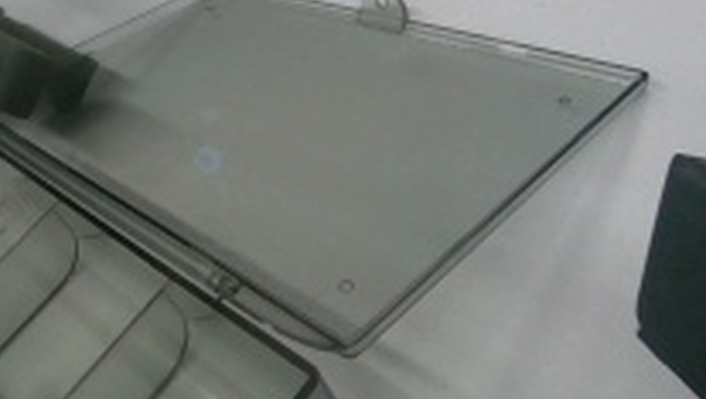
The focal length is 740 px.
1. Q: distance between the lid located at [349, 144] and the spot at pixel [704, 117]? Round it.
About 9 centimeters
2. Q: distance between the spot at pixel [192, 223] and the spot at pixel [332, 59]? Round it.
About 8 centimeters
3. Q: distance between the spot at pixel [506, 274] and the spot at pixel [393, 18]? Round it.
About 11 centimeters
